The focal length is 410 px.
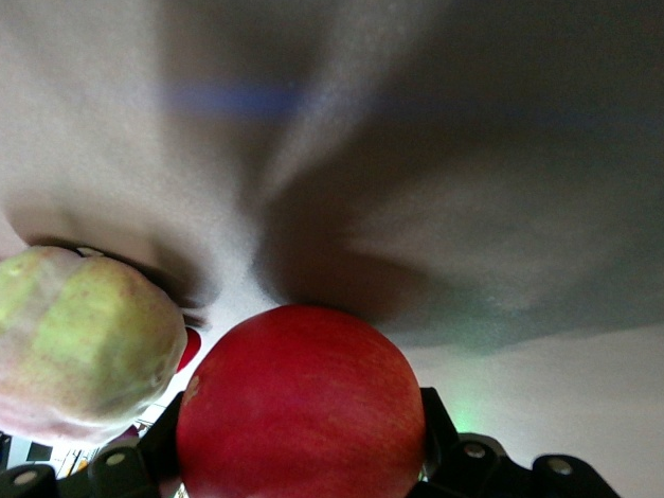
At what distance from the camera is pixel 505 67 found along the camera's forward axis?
5.5 cm

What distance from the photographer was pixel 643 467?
269 mm

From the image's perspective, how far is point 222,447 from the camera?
0.351ft

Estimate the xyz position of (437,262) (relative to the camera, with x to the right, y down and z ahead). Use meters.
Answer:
(0.027, 0.003, 0.104)

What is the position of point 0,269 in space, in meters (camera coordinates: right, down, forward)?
(-0.114, 0.007, 0.140)

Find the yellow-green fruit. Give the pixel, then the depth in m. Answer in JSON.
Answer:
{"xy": [79, 344], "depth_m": 0.134}

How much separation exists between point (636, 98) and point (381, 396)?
89 millimetres

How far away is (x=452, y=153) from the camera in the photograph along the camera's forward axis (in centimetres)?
7.1

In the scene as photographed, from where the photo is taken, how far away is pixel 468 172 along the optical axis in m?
0.074

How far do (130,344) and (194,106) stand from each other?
0.102m

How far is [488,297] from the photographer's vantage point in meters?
0.113

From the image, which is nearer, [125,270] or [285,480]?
[285,480]

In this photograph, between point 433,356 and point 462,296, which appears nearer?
point 462,296

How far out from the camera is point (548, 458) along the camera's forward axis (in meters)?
0.102

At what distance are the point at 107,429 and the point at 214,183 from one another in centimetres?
10.8

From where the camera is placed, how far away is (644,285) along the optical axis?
90 millimetres

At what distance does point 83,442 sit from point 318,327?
3.81 inches

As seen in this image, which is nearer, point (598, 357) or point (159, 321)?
point (598, 357)
